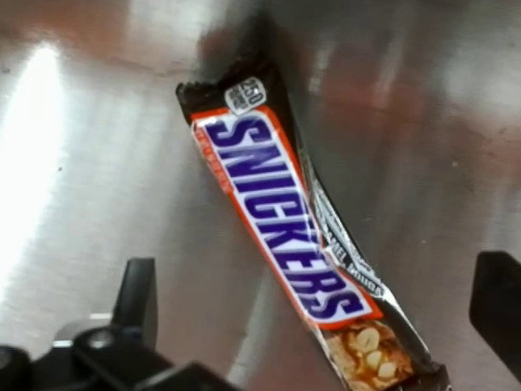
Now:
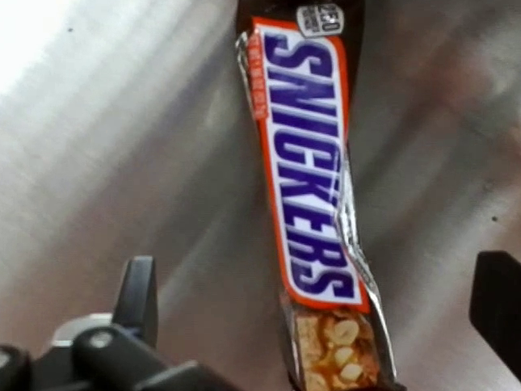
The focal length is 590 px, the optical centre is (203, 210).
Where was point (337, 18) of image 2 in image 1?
[258, 89]
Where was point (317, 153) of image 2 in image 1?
[284, 204]
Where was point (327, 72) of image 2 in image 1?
[267, 136]
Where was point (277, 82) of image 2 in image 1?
[230, 160]
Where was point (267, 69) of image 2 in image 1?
[218, 152]
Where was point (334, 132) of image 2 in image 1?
[291, 182]
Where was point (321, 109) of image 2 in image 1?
[273, 168]
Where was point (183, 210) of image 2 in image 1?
[201, 279]
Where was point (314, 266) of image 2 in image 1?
[318, 295]
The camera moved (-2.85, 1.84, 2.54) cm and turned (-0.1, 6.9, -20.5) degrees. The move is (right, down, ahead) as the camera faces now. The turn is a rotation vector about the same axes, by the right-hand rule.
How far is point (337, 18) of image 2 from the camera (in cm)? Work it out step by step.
Same point in image 1: (258, 89)
Lens distortion: small
With the camera's turn undone = (258, 89) rotated by (0.1, -6.9, 20.5) degrees = (227, 103)
Shift in x = 227 − 337 = -110 px
Pixels from centre = 227 − 203 = 24 px
Depth = (focal length × move right − pixels from centre × move ahead) / shift = (590 × (-2.85) − 24 × 2.54) / (-110) = (-1681.5 − 60.96) / (-110) = -1742.46 / (-110) = 15.8 cm
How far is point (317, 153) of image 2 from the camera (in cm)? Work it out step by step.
Same point in image 1: (284, 204)
Lens distortion: small
With the camera's turn undone = (284, 204) rotated by (0.1, -6.9, 20.5) degrees = (211, 219)
Shift in x = 211 − 317 = -106 px
Pixels from centre = 211 − 203 = 8 px
Depth = (focal length × move right − pixels from centre × move ahead) / shift = (590 × (-2.85) − 8 × 2.54) / (-106) = (-1681.5 − 20.32) / (-106) = -1701.82 / (-106) = 16.1 cm
